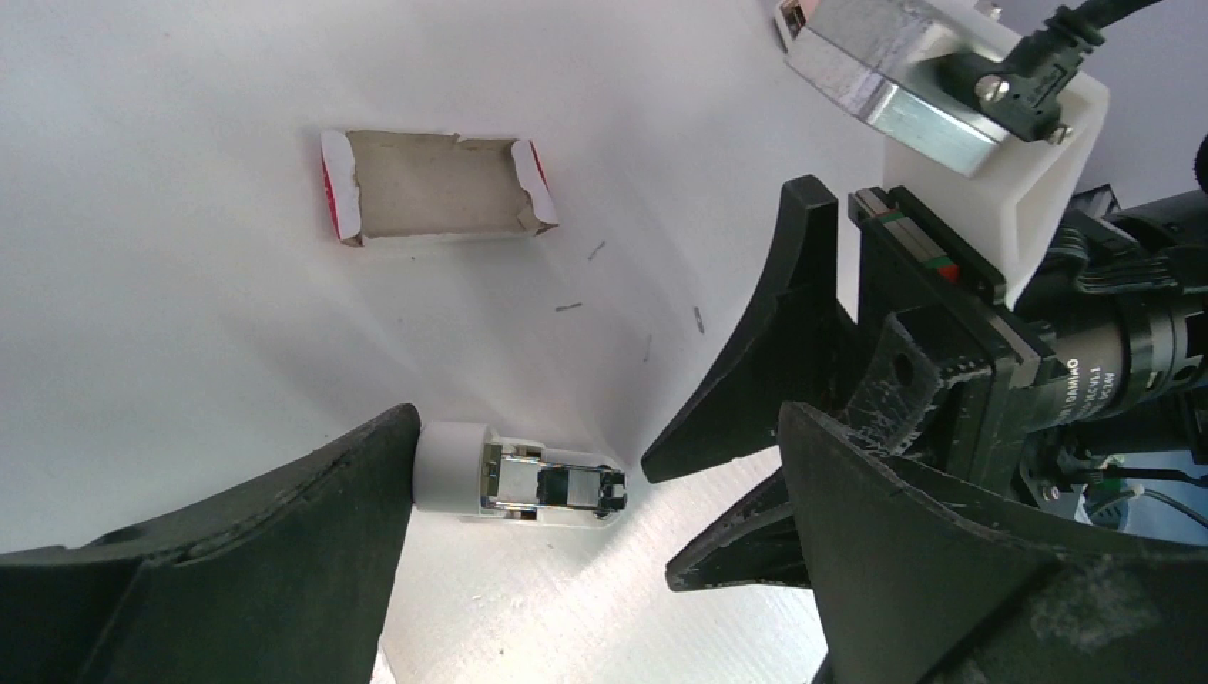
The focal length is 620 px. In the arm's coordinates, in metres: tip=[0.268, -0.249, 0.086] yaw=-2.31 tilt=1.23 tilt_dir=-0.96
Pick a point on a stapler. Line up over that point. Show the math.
Stapler: at (527, 485)
Where the gripper would land: (507, 444)
Offset right in the image ≈ 0.008 m
Offset up in the image ≈ -0.013 m
Image right, in the arm's axes = (cos(yaw), sin(yaw)) = (cos(-2.31), sin(-2.31)) = (-0.674, -0.739)
Image up, in the arm's axes = (-sin(yaw), cos(yaw)) = (0.739, -0.674)
Move = offset right × image right + offset up × image up = 0.008 × (-0.674, -0.739) + (-0.013) × (0.739, -0.674) = (-0.015, 0.003) m
Goal = tip + move = (0.268, -0.249) + (-0.015, 0.003) = (0.253, -0.246) m
Length of the move = √((-0.015)² + 0.003²) = 0.015 m
Already lined up (within 0.02 m)? 0.015 < 0.02, so yes
